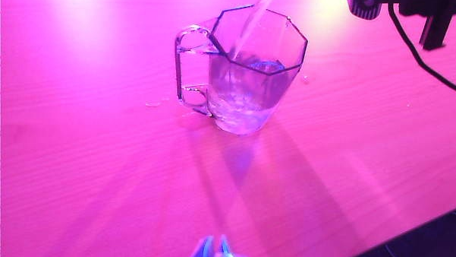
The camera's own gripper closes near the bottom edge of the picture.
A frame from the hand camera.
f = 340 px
Question: What advance is still needed to bring the fingertips level with the mug?
Answer: Roughly 0.186 m

Question: Measure the sideways offset of the mug from the jaws.
Answer: Right 0.009 m

